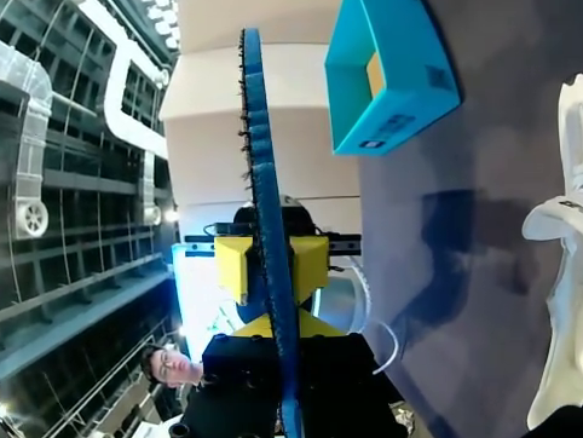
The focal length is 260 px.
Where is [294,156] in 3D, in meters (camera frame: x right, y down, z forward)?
(0.022, -0.438, 1.755)

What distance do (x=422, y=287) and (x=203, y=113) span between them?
159.9 centimetres

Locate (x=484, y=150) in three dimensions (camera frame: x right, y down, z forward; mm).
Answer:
(277, -97, 279)

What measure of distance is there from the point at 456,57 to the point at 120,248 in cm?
651.2

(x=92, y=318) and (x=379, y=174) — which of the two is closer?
(x=379, y=174)

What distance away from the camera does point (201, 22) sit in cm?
152.6

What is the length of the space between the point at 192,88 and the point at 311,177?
110.7 cm

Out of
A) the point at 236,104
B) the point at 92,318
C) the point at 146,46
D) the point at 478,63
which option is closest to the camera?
the point at 478,63

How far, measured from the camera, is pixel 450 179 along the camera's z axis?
374 mm

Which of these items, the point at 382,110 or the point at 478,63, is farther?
the point at 382,110

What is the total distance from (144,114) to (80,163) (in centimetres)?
212.7

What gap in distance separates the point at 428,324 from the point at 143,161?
20.879ft

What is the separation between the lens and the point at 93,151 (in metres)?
3.838

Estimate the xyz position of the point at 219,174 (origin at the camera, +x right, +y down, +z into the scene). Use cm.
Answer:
(-52.3, -32.1, 178.4)

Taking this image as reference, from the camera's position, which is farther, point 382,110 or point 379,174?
point 379,174

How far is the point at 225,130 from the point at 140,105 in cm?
494.8

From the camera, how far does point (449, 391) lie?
325 mm

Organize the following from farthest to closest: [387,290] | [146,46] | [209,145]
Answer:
[146,46] > [209,145] > [387,290]

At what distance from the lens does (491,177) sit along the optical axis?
27.1cm

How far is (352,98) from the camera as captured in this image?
0.669 m

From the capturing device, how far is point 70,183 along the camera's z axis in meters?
3.287

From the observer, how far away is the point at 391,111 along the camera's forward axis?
0.371 meters

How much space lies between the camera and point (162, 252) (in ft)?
20.956
